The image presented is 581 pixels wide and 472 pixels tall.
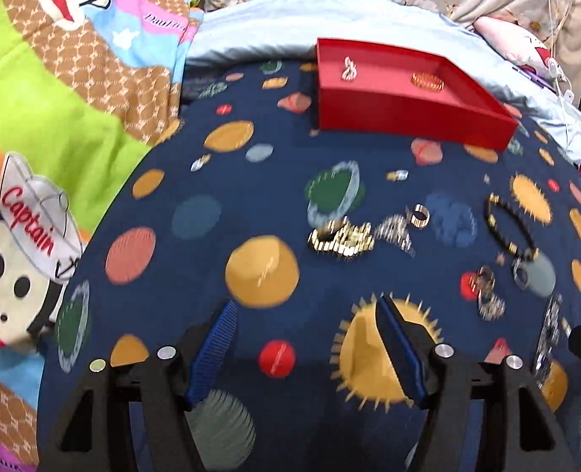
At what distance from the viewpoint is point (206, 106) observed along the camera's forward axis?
297 millimetres

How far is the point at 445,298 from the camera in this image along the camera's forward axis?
5.64 inches

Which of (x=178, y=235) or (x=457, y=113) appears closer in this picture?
(x=178, y=235)

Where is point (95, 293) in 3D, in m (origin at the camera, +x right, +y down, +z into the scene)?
(-0.149, 0.044, 0.152)

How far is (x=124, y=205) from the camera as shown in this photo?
201 millimetres

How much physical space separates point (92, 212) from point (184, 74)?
0.329 metres

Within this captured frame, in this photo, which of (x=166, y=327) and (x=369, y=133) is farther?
(x=369, y=133)

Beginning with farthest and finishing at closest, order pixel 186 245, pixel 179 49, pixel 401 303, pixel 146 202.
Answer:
pixel 179 49, pixel 146 202, pixel 186 245, pixel 401 303

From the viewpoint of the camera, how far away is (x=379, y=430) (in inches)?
4.05

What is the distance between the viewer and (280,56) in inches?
14.71

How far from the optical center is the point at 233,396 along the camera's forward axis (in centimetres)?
11.8

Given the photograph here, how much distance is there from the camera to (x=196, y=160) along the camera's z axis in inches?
8.95

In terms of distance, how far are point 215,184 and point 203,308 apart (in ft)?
0.346

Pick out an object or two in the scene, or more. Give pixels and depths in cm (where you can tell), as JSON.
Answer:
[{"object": "dark blue spotted cloth", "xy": [203, 193], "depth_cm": 20.1}, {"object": "gold ring", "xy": [420, 215]}, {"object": "white pearl strand", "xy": [349, 70]}, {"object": "silver chain", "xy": [394, 230]}, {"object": "pale blue pillow", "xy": [286, 26], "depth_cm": 42.7}, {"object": "gold bangle", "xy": [428, 82]}]

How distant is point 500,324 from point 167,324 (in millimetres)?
221

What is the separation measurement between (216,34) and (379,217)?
533 millimetres

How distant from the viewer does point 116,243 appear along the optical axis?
0.178m

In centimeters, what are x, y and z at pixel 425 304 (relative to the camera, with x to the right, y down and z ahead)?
(8.4, 4.3, 14.3)
